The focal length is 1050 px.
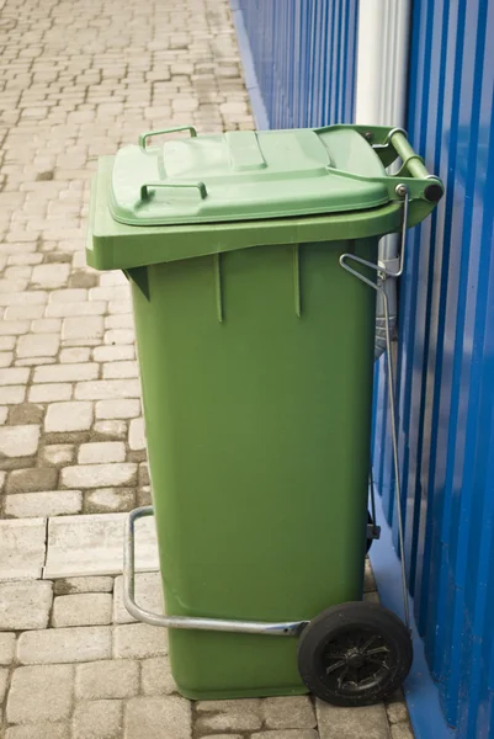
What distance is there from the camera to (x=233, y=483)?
3.52 meters

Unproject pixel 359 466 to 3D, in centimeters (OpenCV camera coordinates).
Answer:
(38, 33, 356)

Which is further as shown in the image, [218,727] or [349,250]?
[218,727]

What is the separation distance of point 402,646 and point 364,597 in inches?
27.3

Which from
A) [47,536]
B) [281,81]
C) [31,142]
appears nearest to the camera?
[47,536]

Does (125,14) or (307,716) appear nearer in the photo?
(307,716)

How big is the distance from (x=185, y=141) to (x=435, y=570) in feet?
5.80

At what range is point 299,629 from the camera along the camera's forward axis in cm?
374

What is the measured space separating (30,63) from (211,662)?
1108 cm

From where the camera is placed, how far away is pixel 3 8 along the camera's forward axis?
651 inches

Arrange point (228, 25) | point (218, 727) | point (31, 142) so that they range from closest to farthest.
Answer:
point (218, 727), point (31, 142), point (228, 25)

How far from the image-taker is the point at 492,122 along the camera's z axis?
2.85m

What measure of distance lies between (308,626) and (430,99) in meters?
1.87

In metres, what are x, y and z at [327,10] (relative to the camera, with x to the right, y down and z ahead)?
(0.46, -2.08, 6.07)

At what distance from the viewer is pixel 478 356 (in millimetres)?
3082

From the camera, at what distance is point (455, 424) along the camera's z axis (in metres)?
3.36

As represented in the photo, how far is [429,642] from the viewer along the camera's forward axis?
12.8ft

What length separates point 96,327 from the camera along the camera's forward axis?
6.91m

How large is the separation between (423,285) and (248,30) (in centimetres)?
1010

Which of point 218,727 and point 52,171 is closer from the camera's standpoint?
point 218,727

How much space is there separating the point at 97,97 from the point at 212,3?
515 cm

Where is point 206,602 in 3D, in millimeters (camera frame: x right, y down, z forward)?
(-145, 832, 3734)

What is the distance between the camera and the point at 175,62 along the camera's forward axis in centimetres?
1311
